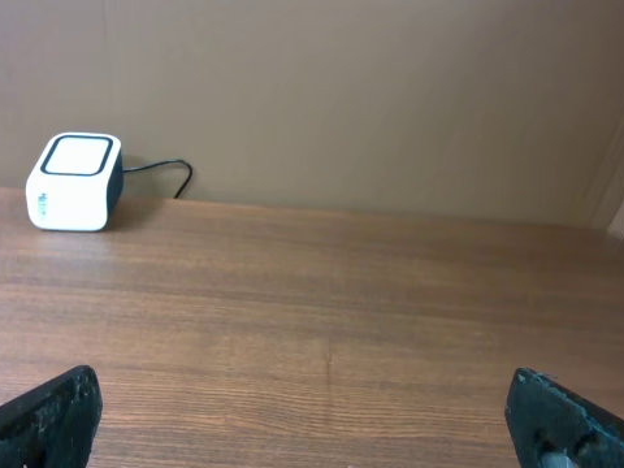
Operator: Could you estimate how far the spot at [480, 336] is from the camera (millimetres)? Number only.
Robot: 410
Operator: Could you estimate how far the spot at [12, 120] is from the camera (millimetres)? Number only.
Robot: 572
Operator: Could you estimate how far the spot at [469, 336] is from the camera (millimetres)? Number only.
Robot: 408
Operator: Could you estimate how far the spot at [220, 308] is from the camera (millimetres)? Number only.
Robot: 402
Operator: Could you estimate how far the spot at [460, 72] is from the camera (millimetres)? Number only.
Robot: 578
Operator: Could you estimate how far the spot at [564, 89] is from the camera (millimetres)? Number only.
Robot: 594
